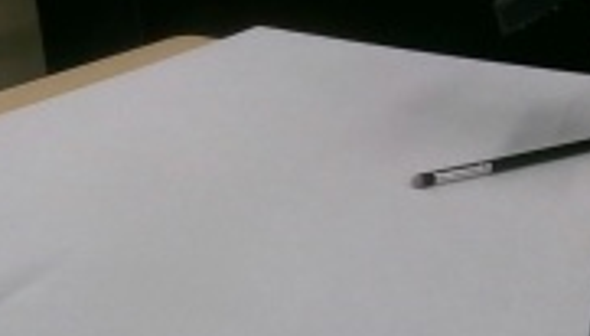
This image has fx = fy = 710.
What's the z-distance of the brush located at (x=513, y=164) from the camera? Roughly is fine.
45 centimeters.
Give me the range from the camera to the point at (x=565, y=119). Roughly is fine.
54 centimeters.
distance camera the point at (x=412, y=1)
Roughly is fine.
139 centimeters.
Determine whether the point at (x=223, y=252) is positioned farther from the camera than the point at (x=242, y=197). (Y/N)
N.
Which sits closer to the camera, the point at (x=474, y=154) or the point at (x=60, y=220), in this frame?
The point at (x=60, y=220).
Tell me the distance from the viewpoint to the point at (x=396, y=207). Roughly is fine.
40 centimeters.
